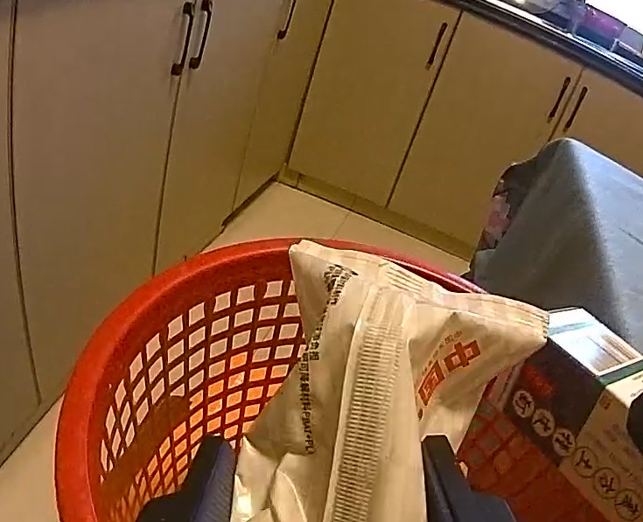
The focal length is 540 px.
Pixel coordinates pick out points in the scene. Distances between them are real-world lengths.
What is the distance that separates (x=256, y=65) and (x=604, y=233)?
967 mm

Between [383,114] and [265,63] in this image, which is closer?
[265,63]

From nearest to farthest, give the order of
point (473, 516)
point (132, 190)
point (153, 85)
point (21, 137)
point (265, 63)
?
point (473, 516)
point (21, 137)
point (153, 85)
point (132, 190)
point (265, 63)

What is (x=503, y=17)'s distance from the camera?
1315 millimetres

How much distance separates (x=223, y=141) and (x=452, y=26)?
72.0cm

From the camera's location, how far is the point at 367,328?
11.1cm

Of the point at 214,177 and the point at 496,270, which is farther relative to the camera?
the point at 214,177

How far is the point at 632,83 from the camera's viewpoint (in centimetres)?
126.3

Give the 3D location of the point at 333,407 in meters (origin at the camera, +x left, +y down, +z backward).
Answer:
(-0.003, 0.030, -0.107)

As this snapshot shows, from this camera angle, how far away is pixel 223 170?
1272 millimetres

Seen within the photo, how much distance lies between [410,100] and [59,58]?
113.8 cm

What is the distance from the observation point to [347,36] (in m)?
1.477

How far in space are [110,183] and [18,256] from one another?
0.705 ft

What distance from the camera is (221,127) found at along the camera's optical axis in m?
1.147

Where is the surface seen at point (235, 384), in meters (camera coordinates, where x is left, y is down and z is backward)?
(0.041, 0.058, -0.245)

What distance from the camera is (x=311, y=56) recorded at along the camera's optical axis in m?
1.488

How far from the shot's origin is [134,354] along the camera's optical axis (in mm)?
177

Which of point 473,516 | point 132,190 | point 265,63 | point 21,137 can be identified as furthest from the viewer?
point 265,63

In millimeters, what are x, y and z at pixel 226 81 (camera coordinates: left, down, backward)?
(195, -372, -1052)

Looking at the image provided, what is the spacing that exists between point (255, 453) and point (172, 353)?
0.099 m

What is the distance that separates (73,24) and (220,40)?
42.0 centimetres

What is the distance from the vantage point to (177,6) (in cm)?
75.3

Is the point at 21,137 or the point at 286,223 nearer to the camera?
the point at 21,137
